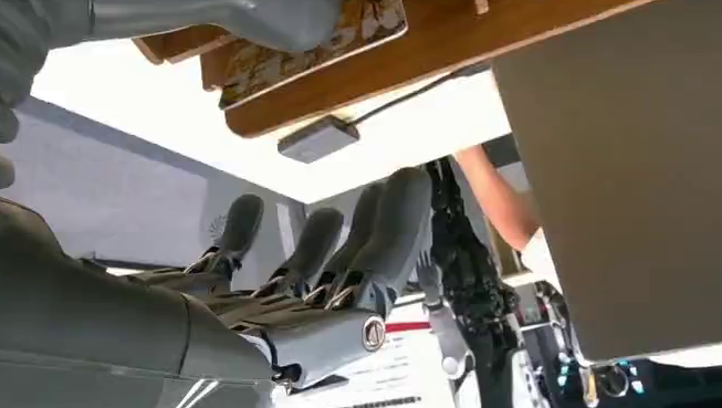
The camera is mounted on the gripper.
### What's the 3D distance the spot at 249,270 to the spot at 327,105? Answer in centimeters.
135.1

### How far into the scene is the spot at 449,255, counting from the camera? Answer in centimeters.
218.8

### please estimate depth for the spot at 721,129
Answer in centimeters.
25.6

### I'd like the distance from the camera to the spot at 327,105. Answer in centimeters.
16.5

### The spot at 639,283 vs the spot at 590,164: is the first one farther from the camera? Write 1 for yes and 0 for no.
0

